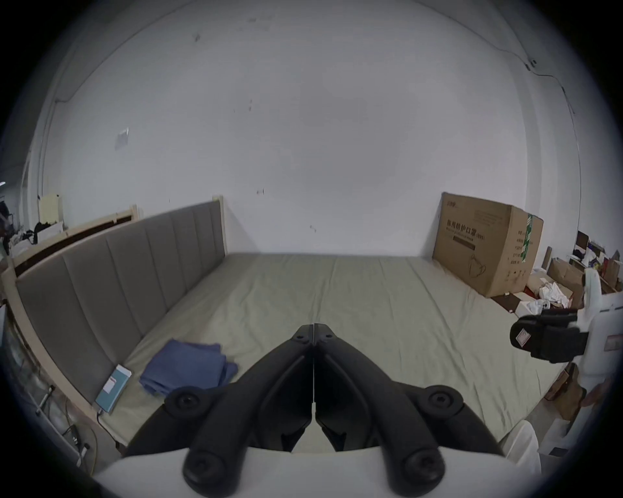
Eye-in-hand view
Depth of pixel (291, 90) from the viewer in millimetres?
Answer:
849 mm
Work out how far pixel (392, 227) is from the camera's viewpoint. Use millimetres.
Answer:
1152 mm
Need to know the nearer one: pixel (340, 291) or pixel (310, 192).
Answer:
pixel (340, 291)
